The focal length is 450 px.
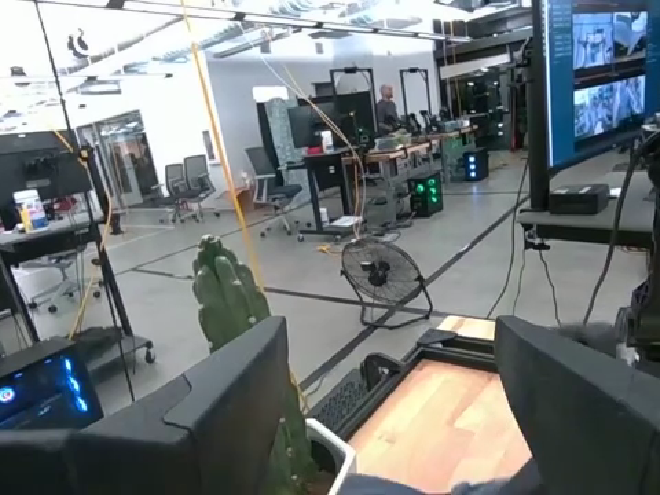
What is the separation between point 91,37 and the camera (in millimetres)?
5337

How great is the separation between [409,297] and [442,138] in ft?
12.07

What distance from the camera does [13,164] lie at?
2.25 meters

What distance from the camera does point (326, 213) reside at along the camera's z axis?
530.4 cm

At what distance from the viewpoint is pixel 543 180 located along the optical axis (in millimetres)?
1062

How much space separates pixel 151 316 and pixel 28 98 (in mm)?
2790

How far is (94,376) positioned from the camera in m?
2.72

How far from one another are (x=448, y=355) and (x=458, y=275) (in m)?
2.90

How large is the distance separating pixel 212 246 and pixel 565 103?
0.99m

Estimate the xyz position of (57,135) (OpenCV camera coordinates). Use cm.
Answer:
(-148.5, -61.0, 246.4)

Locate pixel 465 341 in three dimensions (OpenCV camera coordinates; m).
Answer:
(0.259, 0.180, 0.839)

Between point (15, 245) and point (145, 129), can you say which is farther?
point (145, 129)

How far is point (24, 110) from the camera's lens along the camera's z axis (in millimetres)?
4624

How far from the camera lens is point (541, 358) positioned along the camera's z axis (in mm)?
82

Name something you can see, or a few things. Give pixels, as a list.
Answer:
- cactus [238,330]

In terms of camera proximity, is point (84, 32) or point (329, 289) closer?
point (329, 289)

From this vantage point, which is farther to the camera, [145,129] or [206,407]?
[145,129]

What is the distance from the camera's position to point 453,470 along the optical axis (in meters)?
0.57
